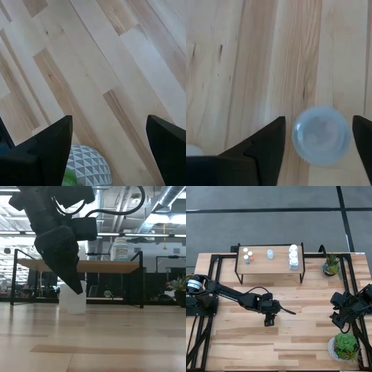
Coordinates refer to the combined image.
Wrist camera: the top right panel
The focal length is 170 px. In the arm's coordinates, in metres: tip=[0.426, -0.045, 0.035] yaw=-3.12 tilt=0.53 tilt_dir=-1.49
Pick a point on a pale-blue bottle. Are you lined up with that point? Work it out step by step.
Pale-blue bottle: pixel (320, 136)
Spot straight below the gripper: (317, 124)
Gap right in the image ≈ 0.003 m
Gap up in the image ≈ -0.010 m
Image right, in the arm's axes = (cos(yaw), sin(yaw)) = (cos(-3.12), sin(-3.12)) = (-1.000, -0.022)
Image up, in the arm's axes = (-sin(yaw), cos(yaw)) = (0.022, -1.000)
Move = gap right · image right + gap up · image up = 0.003 · (-1.000, -0.022) + (-0.010) · (0.022, -1.000) = (-0.003, 0.010) m
Target = tip + move = (0.426, -0.045) + (-0.003, 0.010) = (0.423, -0.035) m
Distance to move = √((-0.003)² + 0.010²) = 0.010 m
Lined up (within 0.02 m)? 0.010 < 0.02, so yes
